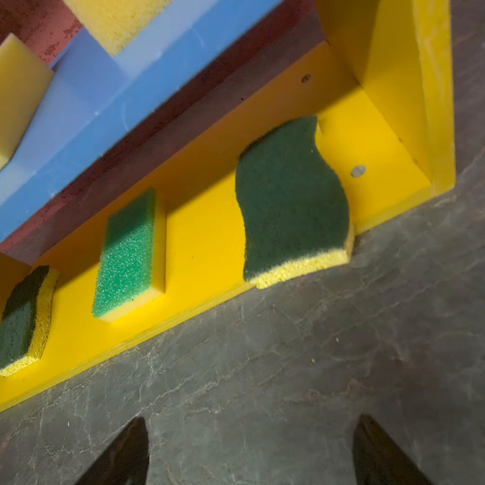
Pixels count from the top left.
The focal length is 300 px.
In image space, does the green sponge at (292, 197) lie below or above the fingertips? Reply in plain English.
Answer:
The green sponge at (292, 197) appears above the fingertips in the camera image.
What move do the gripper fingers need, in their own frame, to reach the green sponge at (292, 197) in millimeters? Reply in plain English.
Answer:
About 33 millimetres to the right, 33 millimetres up and 133 millimetres forward.
